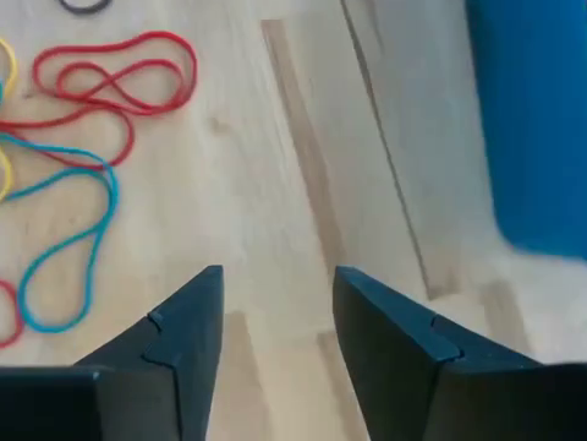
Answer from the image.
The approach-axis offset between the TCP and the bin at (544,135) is 6.5 centimetres.
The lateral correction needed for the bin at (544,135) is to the right.
